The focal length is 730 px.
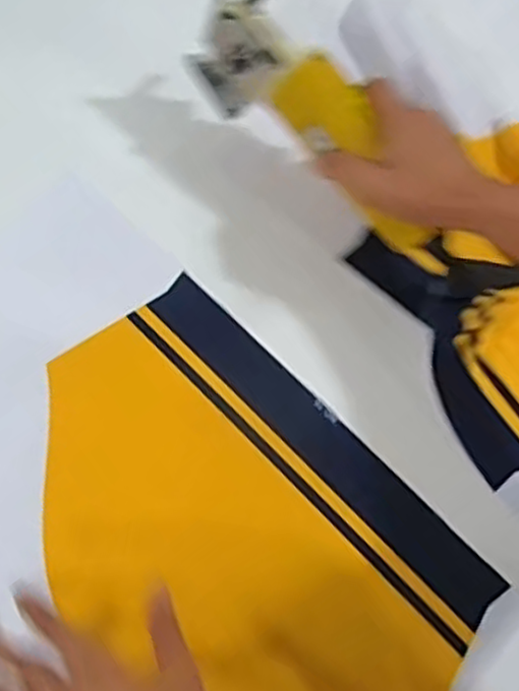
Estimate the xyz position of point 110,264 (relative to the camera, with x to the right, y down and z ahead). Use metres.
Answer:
(-0.129, -0.070, 0.613)

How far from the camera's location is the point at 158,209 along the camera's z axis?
0.615 m

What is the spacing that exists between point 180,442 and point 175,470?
0.072 feet

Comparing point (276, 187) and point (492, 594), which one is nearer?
point (492, 594)

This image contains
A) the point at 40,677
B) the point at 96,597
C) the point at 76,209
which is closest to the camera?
the point at 40,677

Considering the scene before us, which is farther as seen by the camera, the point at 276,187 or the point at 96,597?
the point at 276,187

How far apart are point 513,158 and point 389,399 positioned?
238 millimetres

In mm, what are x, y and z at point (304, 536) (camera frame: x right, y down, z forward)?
(32, 140, 560)

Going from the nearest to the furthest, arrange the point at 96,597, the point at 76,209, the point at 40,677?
the point at 40,677 < the point at 96,597 < the point at 76,209

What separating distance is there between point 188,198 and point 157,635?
0.341 m

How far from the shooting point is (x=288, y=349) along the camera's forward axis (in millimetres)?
595

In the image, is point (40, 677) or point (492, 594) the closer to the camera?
point (40, 677)

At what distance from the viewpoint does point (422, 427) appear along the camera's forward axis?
577 mm

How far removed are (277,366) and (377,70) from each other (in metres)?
0.284

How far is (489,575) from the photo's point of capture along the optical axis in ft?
1.838

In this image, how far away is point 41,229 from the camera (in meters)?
0.616

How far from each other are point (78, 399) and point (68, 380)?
1.8 centimetres

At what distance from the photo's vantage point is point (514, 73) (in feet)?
2.180

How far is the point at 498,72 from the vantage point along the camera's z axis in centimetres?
66.5

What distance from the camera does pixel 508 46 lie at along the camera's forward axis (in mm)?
666

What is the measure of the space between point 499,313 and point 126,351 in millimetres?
307

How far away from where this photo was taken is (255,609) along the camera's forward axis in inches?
21.47

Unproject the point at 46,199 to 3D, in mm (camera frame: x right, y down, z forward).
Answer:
(-189, -129, 621)
